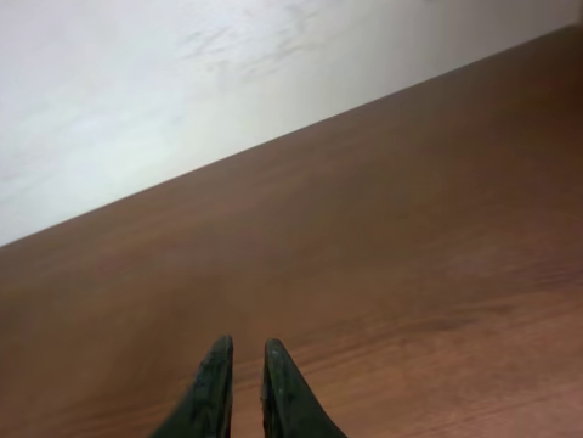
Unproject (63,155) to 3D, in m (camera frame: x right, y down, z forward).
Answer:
(-0.372, -0.104, 0.607)

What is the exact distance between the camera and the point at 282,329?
1.365ft

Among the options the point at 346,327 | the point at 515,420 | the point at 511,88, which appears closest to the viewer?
the point at 515,420

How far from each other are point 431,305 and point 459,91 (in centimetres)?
38.9

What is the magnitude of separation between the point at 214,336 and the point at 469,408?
0.249 meters

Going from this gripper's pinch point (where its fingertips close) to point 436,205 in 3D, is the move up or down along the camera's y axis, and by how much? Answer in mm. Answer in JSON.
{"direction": "up", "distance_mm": 51}

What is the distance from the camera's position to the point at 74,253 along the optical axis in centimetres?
60.8

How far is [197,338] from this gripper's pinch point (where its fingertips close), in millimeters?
366

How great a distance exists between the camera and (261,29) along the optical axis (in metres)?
0.565

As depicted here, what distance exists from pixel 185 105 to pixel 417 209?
0.376m

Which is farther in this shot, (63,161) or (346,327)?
(63,161)

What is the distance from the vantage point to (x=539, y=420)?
1.009 ft

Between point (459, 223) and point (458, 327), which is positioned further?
point (459, 223)

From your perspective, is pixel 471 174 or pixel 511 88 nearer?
pixel 471 174

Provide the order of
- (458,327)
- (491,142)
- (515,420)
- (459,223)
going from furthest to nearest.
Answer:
(491,142), (459,223), (458,327), (515,420)

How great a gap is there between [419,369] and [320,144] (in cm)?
38.3

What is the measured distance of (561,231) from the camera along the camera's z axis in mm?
416

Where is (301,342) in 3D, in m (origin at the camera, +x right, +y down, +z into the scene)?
(0.009, 0.124, 0.400)

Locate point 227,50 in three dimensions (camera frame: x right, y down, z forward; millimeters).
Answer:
(-94, -247, 570)

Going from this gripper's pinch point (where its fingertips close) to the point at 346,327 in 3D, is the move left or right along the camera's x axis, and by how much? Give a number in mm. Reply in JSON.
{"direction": "right", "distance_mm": 64}

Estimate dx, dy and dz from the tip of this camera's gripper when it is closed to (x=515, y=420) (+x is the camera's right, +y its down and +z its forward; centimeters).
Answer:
(17.6, 11.6, 21.7)

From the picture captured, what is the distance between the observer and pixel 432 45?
0.644 meters

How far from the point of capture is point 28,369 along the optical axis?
46.4 centimetres

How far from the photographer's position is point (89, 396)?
1.363ft

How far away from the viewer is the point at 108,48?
20.70 inches

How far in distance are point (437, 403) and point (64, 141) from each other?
0.610m

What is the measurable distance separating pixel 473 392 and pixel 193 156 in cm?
52.1
